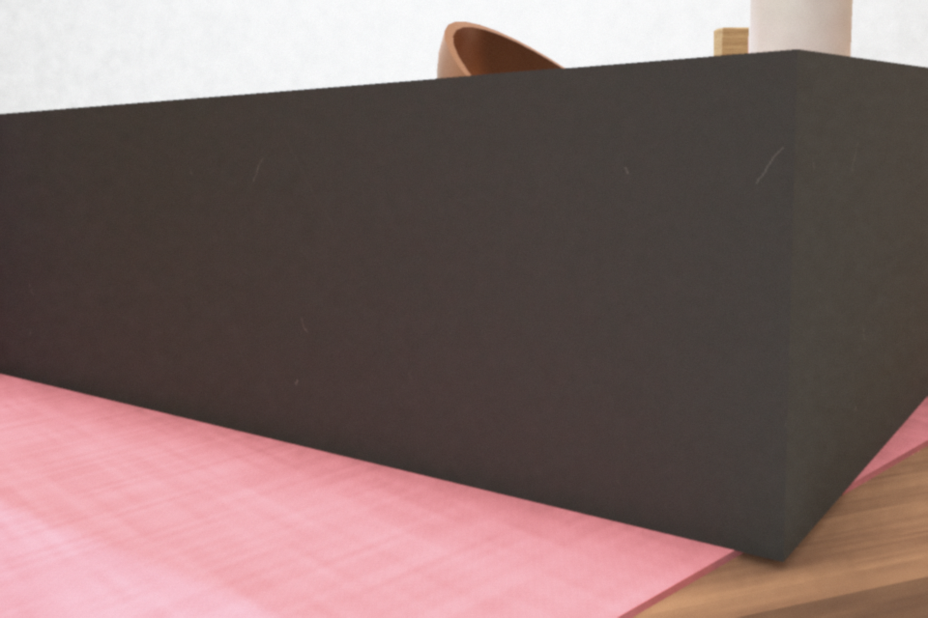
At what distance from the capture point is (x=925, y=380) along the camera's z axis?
0.22 meters

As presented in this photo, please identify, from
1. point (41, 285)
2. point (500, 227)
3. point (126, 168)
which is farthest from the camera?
point (41, 285)

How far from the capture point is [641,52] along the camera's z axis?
3.57 metres

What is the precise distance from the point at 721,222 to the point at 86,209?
0.545 ft

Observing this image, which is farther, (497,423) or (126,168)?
(126,168)

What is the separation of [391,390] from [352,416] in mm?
13

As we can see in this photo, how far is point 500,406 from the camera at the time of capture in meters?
0.17

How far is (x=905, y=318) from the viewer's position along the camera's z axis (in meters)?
0.20

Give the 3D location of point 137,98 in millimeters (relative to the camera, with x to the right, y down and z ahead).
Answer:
(-1416, -916, 4088)

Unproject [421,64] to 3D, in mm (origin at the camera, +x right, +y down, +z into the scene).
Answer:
(-168, -981, 3774)

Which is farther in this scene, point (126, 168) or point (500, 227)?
point (126, 168)

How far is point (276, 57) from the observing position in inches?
153.86

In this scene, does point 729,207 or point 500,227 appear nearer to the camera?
point 729,207

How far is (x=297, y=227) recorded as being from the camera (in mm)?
193

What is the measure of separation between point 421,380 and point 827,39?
0.939 feet

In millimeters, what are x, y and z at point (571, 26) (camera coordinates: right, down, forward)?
(413, -1084, 3613)

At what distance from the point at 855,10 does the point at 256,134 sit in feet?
11.95

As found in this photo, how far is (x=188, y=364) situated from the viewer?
0.22m

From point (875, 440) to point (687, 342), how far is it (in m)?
0.06

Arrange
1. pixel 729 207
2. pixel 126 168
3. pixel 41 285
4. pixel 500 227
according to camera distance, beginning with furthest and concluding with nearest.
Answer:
pixel 41 285, pixel 126 168, pixel 500 227, pixel 729 207

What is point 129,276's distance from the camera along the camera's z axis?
0.23 metres

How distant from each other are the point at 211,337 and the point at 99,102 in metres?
4.31

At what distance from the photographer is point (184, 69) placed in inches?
157.99
